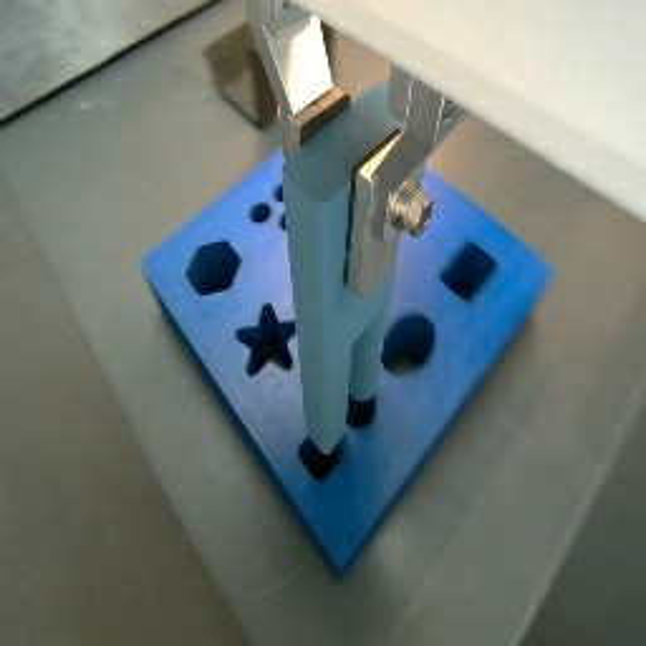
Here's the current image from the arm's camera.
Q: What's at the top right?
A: A plain white panel, perhaps part of the robot
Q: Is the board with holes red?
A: No, it's blue.
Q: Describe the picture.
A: A gripper holds a blue-grey two-pronged peg over a blue board with variously shaped holes on a grey surface.
Q: Could you estimate how far the blue board near column 248, row 417 is from the camera? (Unit: cm)
A: about 25.7 cm
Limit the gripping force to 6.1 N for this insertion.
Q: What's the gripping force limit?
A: The gripping force limit is 6.1 N.
Q: I'm trying to tell which is farther from the camera, the surface at column 256, row 541 or the surface at column 480, row 200.
A: the surface at column 480, row 200
